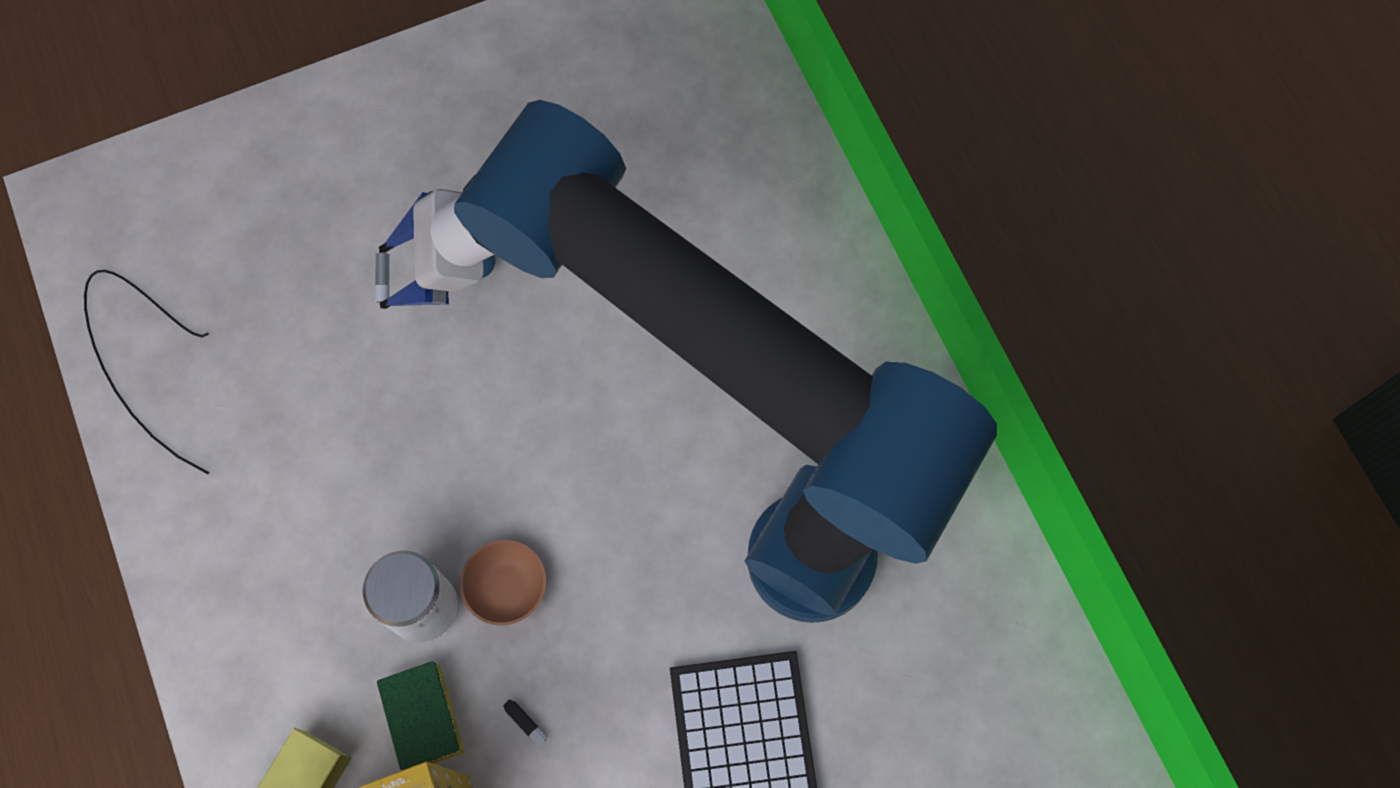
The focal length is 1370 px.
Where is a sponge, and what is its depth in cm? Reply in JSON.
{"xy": [420, 716], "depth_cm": 134.7}
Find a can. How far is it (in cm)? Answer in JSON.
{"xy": [410, 596], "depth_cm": 131.1}
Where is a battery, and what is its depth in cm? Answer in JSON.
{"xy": [382, 276], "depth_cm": 138.8}
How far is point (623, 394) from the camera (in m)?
1.491
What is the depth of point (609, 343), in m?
1.510
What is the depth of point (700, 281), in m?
1.047
